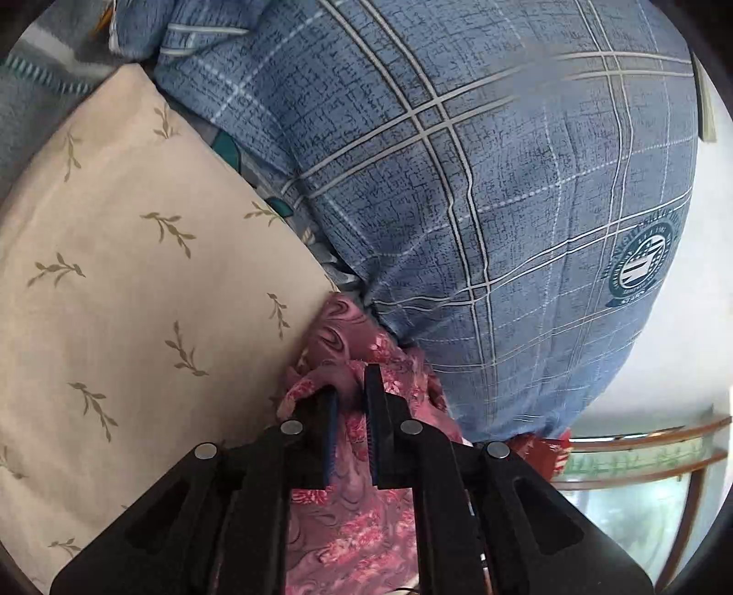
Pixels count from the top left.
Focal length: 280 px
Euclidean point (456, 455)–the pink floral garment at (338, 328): 10.3 cm
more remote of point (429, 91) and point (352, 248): Point (352, 248)
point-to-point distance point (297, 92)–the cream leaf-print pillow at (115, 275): 12.3 cm
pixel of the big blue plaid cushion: (457, 205)
